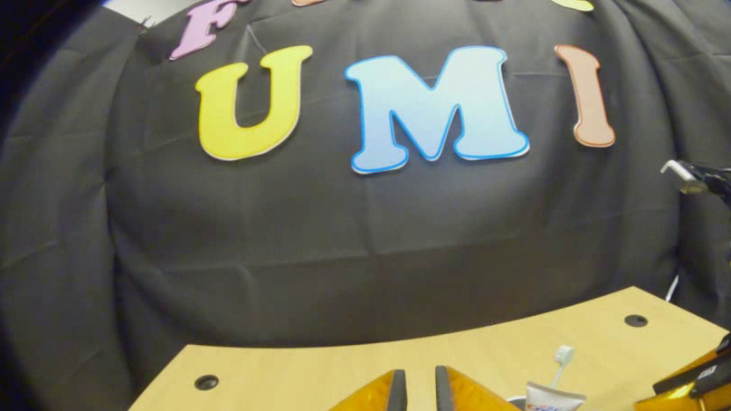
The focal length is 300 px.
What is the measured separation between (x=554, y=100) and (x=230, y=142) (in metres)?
0.81

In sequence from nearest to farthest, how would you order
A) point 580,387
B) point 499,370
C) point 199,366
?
1. point 580,387
2. point 499,370
3. point 199,366

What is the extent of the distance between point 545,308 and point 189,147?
1038mm

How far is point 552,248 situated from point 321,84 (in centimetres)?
72.2

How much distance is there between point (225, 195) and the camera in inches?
25.01

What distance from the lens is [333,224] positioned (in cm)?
62.9

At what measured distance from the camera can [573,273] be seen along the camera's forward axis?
23.05 inches

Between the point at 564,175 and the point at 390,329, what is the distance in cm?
60.4

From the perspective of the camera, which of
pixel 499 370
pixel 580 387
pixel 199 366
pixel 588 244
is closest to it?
pixel 580 387

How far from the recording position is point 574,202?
58.6cm

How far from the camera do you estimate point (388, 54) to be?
0.63 m

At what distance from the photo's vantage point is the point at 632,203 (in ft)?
1.90

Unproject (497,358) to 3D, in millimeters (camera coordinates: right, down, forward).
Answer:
(224, 303, 403)

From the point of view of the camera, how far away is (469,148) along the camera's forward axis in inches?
24.02

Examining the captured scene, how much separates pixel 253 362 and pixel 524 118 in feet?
2.86

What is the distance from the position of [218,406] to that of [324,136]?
65.0 cm

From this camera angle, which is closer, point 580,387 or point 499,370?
point 580,387

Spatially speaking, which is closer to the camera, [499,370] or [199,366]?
[499,370]

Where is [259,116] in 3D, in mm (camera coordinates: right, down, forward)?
(-264, -249, 646)

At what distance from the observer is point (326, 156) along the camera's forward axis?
63.6 cm

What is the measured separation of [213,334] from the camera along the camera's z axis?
62.4 cm

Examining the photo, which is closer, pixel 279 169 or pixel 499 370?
pixel 499 370

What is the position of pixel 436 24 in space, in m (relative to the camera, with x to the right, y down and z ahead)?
(0.159, -0.571, 0.633)
